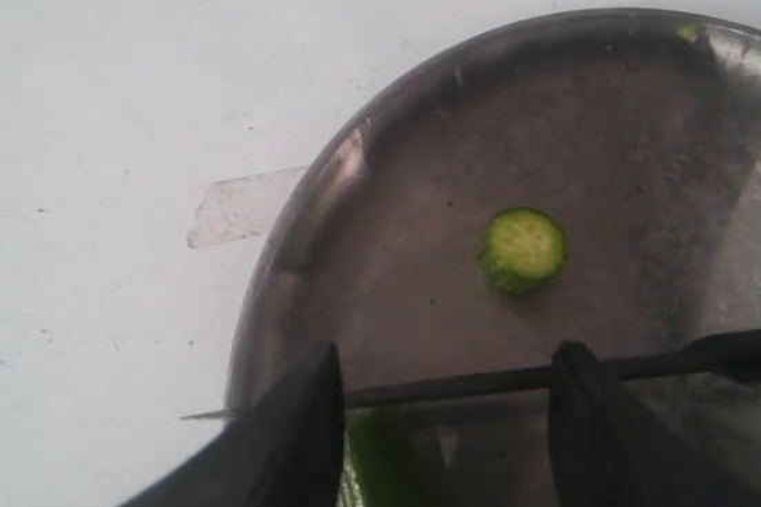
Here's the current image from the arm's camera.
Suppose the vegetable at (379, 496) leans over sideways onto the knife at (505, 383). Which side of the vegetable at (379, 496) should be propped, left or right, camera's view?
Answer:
right
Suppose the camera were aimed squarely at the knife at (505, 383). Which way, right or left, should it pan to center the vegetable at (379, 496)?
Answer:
left
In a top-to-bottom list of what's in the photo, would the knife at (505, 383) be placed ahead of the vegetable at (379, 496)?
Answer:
yes
